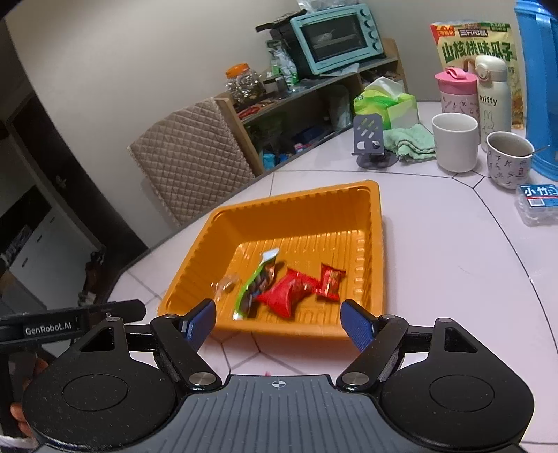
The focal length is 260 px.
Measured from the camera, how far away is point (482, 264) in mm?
244

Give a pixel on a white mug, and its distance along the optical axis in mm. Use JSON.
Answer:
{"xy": [455, 141], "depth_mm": 315}

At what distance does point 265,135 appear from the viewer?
51.17 inches

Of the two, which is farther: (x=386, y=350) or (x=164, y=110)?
(x=164, y=110)

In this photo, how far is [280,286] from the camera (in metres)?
0.31

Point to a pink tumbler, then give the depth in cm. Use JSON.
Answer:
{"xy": [456, 89], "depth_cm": 32.7}

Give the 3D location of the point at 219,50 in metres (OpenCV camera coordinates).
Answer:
(-0.297, -0.948, 1.010)

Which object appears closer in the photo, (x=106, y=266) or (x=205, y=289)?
(x=205, y=289)

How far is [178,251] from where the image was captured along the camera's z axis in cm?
52.6

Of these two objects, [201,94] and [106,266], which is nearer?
[201,94]

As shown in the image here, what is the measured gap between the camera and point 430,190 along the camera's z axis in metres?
0.36

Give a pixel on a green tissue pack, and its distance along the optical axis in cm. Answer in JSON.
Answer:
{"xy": [387, 105], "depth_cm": 46.6}

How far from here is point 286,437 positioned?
0.04m

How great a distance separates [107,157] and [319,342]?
4.383ft

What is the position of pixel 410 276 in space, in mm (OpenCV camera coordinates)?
(157, 43, 283)

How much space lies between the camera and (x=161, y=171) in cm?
102.0

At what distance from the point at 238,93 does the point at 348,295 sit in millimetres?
1035

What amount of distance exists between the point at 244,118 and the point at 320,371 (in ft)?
2.97

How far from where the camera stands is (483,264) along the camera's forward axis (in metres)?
0.24

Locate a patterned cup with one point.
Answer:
(509,158)

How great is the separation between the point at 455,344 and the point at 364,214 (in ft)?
0.94
